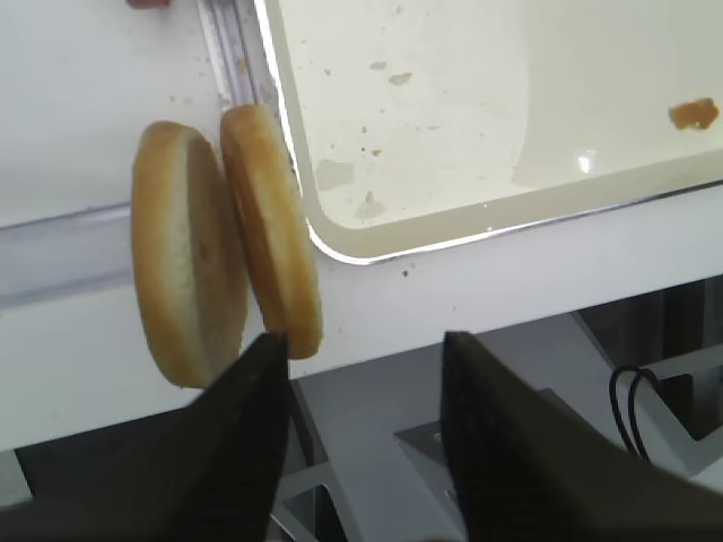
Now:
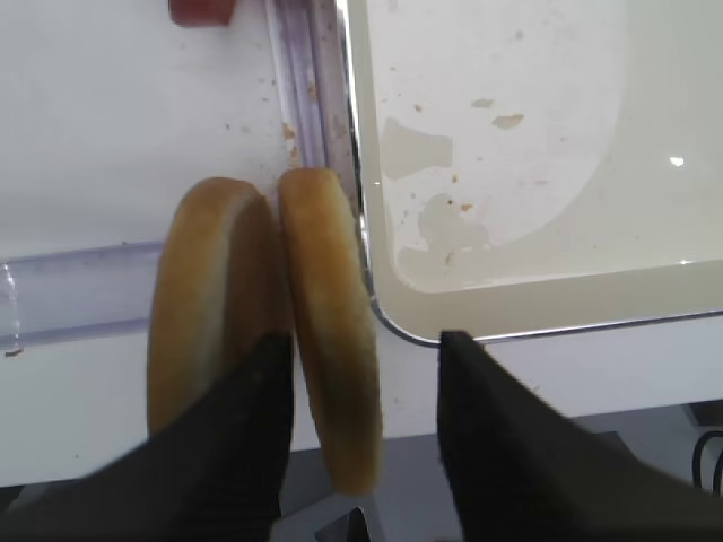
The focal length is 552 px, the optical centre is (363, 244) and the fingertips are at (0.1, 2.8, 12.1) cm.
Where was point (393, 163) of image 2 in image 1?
[313, 119]
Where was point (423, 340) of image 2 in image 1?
[353, 263]
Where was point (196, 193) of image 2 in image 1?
[149, 134]
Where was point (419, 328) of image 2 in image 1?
[349, 251]
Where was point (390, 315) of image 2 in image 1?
[324, 241]
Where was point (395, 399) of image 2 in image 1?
[339, 328]
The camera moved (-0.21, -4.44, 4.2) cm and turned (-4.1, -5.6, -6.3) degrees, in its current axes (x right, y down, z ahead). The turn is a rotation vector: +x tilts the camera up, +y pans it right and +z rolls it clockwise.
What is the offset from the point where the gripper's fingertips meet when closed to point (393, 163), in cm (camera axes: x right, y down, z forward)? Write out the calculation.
Match in image 1: (313, 119)
Lens distortion: small
Corrected for the turn = (313, 119) rotated by (4.1, 5.6, 6.3) degrees = (383, 75)
Parallax in y = 75 − 163 = -88 px
Pixels from centre = 75 − 244 = -169 px
Depth = (focal length × move down − pixels from centre × move ahead) ÷ parallax = (552 × (-4.44) − (-169) × 4.2) ÷ (-88) = (-2450.88 − (-709.8)) ÷ (-88) = -1741.08 ÷ (-88) = 19.8 cm
Right of the camera = (x − centre x) × depth ÷ focal length = (393 − 363) × 19.8 ÷ 552 = 1.1 cm
Down from the camera = (y − centre y) × depth ÷ focal length = (163 − 244) × 19.8 ÷ 552 = -2.9 cm
Offset = (right, down, depth) − fingertips = (1.1, -2.9, 19.8) − (0.1, 2.8, 12.1) = (1.0, -5.7, 7.7) cm
Between the fingers? no
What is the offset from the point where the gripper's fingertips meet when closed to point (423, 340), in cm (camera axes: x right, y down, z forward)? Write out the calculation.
Match in image 1: (353, 263)
Lens distortion: small
Corrected for the turn = (353, 263) rotated by (4.1, 5.6, 6.3) degrees = (407, 225)
Parallax in y = 225 − 340 = -115 px
Pixels from centre = 225 − 244 = -19 px
Depth = (focal length × move down − pixels from centre × move ahead) ÷ parallax = (552 × (-4.44) − (-19) × 4.2) ÷ (-115) = (-2450.88 − (-79.8)) ÷ (-115) = -2371.08 ÷ (-115) = 20.6 cm
Right of the camera = (x − centre x) × depth ÷ focal length = (423 − 363) × 20.6 ÷ 552 = 2.2 cm
Down from the camera = (y − centre y) × depth ÷ focal length = (340 − 244) × 20.6 ÷ 552 = 3.6 cm
Offset = (right, down, depth) − fingertips = (2.2, 3.6, 20.6) − (0.1, 2.8, 12.1) = (2.1, 0.8, 8.5) cm
Between the fingers? no
